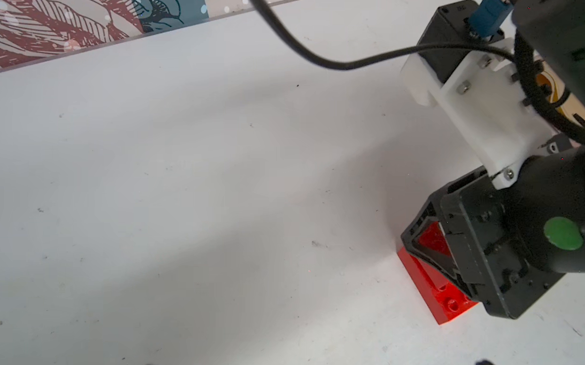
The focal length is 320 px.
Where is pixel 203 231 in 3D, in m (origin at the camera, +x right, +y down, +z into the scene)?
(-0.076, 0.040, 0.282)

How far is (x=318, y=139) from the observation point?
33.8 cm

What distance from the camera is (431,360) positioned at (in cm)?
23.4

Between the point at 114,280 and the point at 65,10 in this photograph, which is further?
the point at 65,10

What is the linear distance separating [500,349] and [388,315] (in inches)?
3.62

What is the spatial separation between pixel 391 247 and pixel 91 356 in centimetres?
24.5

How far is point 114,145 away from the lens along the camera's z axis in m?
0.32

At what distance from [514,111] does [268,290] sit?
0.20 meters

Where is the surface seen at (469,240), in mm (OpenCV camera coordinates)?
(89, 27, 151)

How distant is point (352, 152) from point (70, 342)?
0.28 metres

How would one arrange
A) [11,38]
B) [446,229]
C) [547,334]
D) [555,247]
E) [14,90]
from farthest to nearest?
1. [11,38]
2. [14,90]
3. [547,334]
4. [446,229]
5. [555,247]

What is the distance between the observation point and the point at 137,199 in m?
0.30

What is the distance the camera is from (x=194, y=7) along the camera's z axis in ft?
1.48

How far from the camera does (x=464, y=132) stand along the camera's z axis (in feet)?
0.55

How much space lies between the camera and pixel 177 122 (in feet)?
1.12

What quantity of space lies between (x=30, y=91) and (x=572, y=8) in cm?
44.4

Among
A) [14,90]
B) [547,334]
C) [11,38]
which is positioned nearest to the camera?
[547,334]

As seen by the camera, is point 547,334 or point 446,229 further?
point 547,334

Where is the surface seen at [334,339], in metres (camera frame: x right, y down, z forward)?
(0.034, 0.115, 0.240)

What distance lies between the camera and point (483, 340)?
0.24 meters

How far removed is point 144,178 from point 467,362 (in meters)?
0.31

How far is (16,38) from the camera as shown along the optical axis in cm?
39.0
